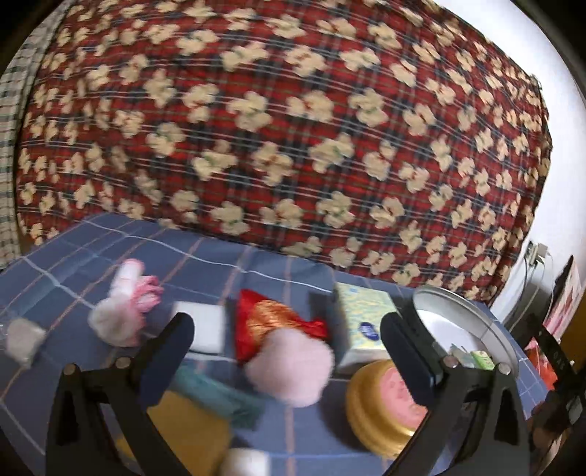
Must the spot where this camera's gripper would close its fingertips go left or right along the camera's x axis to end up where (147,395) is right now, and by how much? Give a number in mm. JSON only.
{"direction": "left", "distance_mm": 50}

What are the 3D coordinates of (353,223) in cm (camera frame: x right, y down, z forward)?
(13.2, -5.4, 42.9)

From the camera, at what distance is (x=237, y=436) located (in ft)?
0.431

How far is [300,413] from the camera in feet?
0.549

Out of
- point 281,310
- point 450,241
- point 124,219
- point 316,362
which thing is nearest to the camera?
point 316,362

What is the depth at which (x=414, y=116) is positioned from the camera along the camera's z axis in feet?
1.053

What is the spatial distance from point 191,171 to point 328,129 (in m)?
0.253

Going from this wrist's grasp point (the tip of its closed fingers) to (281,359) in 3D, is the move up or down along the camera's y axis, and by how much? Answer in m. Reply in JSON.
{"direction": "down", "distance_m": 0.060}

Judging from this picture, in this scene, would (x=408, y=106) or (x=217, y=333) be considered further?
(x=408, y=106)

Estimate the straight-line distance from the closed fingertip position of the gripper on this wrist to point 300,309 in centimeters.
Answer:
19.7

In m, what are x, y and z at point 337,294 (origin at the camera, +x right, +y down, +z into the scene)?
(0.069, 0.061, 0.297)

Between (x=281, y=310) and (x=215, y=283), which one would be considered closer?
(x=281, y=310)

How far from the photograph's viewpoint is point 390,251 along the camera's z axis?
1.543 feet

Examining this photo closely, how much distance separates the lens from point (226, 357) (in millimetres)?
204

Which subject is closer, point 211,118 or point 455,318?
point 211,118

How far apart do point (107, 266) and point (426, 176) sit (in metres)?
0.603

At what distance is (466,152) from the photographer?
0.360 metres

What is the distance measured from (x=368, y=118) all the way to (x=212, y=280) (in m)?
0.378

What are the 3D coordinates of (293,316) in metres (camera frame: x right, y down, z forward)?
(0.008, 0.075, 0.246)

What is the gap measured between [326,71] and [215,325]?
0.417 meters

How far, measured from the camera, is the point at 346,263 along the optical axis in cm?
48.3

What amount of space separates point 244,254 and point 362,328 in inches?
10.28

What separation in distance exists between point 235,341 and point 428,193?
0.460 m

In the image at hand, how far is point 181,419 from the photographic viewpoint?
0.333 ft

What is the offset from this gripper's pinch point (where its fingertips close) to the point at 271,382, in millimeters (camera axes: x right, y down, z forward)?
(-13, 76, 34)

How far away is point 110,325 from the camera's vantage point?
15.1 cm

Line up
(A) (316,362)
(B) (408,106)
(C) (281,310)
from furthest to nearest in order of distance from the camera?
(B) (408,106) > (C) (281,310) > (A) (316,362)
